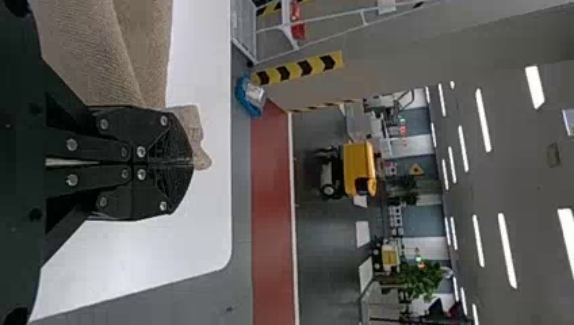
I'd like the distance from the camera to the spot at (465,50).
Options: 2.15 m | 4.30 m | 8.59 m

2.15 m

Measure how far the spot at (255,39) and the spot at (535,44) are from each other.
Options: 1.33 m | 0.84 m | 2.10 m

2.10 m

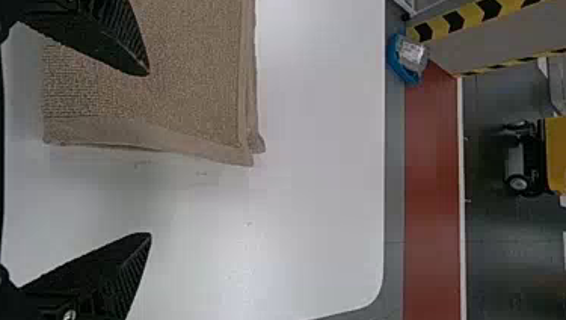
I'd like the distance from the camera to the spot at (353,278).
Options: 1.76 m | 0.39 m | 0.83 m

0.39 m

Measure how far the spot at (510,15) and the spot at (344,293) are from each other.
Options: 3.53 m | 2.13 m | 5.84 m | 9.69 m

2.13 m

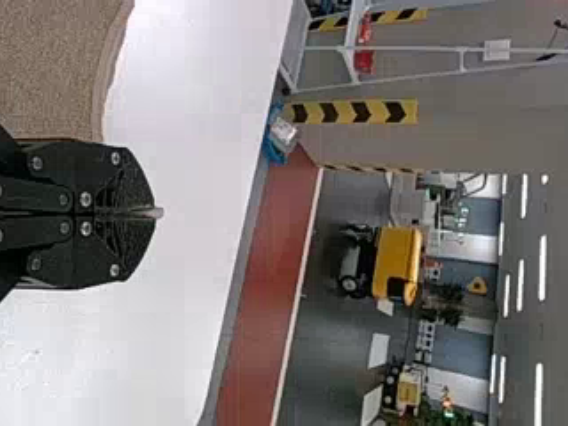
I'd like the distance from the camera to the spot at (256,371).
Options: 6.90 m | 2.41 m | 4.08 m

2.41 m

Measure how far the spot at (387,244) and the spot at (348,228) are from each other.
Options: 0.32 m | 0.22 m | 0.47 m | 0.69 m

0.47 m

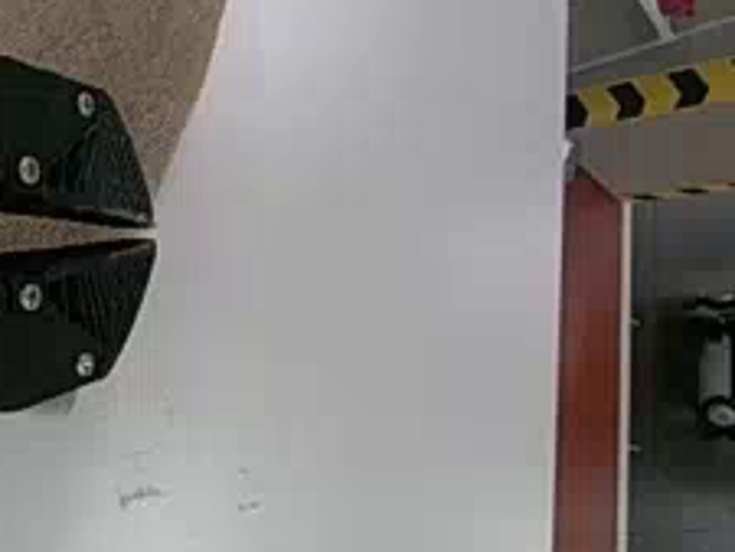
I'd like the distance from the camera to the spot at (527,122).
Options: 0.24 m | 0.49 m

0.49 m

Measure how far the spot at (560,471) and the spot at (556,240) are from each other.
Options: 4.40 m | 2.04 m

2.04 m

